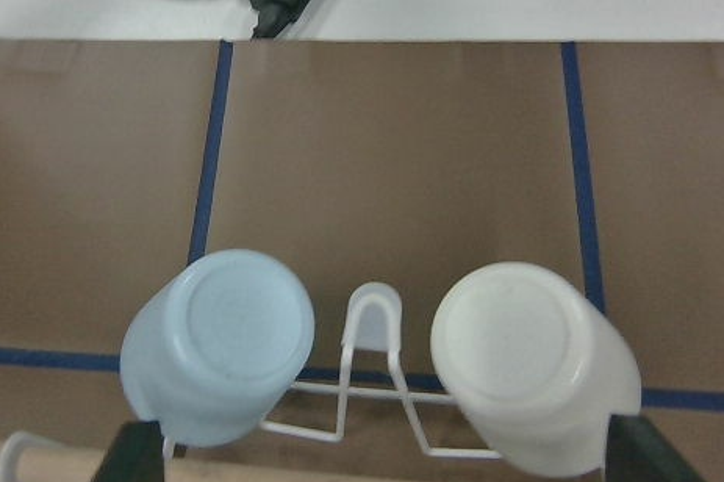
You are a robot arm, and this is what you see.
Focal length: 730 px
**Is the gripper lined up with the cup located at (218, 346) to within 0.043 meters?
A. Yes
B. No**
B

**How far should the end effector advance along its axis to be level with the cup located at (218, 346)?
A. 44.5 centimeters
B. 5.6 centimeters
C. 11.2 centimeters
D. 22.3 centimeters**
C

